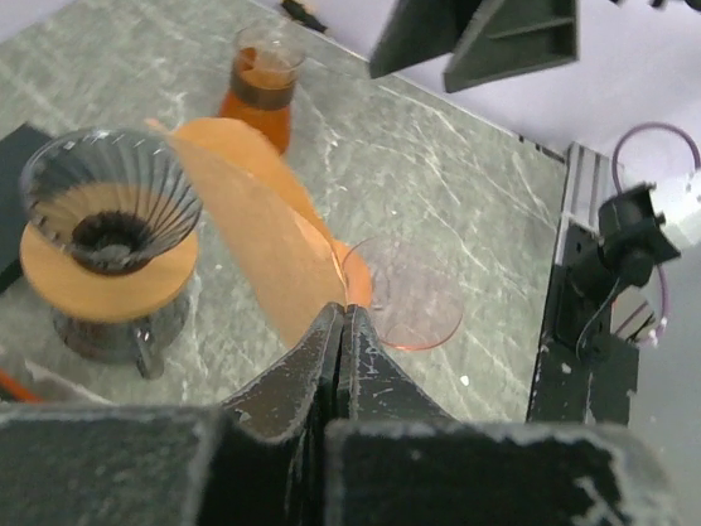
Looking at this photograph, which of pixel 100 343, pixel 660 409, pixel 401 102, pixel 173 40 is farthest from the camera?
pixel 401 102

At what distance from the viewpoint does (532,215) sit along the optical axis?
2.404ft

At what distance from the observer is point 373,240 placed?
627 millimetres

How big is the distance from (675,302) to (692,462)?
222 mm

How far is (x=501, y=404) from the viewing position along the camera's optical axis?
55.5 cm

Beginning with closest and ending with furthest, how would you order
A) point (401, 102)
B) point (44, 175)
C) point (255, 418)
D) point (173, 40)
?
point (255, 418), point (44, 175), point (173, 40), point (401, 102)

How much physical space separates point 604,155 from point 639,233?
1.167 feet

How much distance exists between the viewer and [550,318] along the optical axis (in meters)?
0.635

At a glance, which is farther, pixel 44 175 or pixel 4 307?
pixel 4 307

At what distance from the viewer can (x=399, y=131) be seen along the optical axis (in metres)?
0.749

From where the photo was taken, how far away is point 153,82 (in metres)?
0.665

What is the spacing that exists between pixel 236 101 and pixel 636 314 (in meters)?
0.548

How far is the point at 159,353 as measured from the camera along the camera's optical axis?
0.482 meters

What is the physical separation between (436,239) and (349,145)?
16.9cm

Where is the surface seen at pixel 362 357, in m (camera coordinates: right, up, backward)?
(0.002, -0.018, -0.102)

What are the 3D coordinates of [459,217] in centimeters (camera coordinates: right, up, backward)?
(14.0, 5.8, -68.9)

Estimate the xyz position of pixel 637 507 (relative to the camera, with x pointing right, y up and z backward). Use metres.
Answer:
(0.016, -0.014, -0.030)

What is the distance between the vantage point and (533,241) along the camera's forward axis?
70.4 centimetres

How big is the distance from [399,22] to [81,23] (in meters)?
0.507

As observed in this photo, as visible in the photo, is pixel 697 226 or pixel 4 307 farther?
pixel 697 226

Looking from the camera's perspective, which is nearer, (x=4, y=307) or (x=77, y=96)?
(x=4, y=307)

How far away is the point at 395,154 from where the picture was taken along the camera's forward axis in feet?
2.361

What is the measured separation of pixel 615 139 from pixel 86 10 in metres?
0.779
